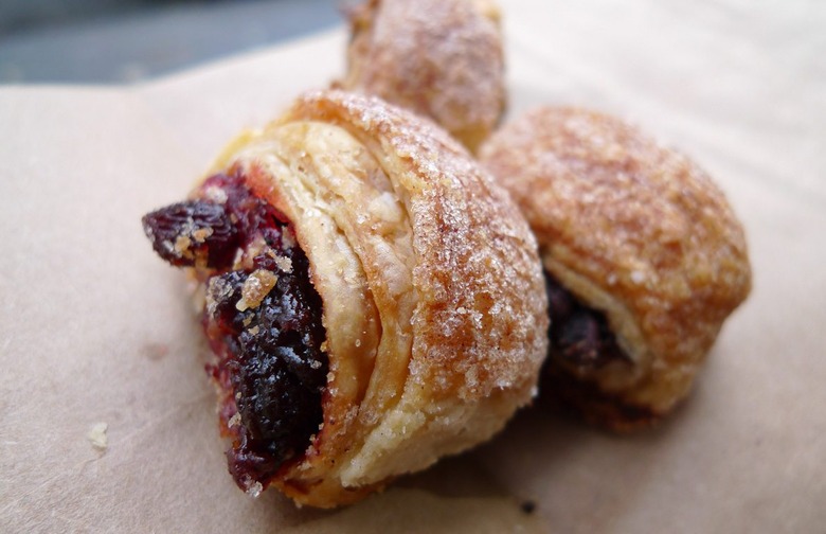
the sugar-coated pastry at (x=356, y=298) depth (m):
0.083
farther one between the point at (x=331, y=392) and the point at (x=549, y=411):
point at (x=549, y=411)
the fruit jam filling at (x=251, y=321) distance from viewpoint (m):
0.085
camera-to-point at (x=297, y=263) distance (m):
0.086
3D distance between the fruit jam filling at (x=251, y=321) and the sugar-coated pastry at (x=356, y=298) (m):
0.010
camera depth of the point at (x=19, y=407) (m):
0.087
